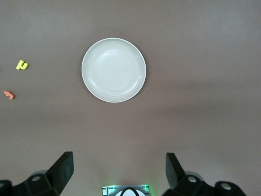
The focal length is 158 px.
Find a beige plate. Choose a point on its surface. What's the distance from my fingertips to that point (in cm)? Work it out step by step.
Where the fingertips would meet: pixel (121, 156), depth ≈ 16.4 cm
Beige plate: pixel (113, 70), depth ≈ 50.5 cm
Forward = object depth − fingertip depth = 50.5 − 16.4 = 34.1 cm
Right of the fingertips ≈ -4.5 cm
Down from the fingertips ≈ -15.1 cm
Straight-line distance = √(forward² + right² + down²) = √(34.1² + (-4.5)² + (-15.1)²) = 37.6 cm
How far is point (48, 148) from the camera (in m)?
0.590
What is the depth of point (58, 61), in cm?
49.7
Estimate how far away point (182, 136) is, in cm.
58.4
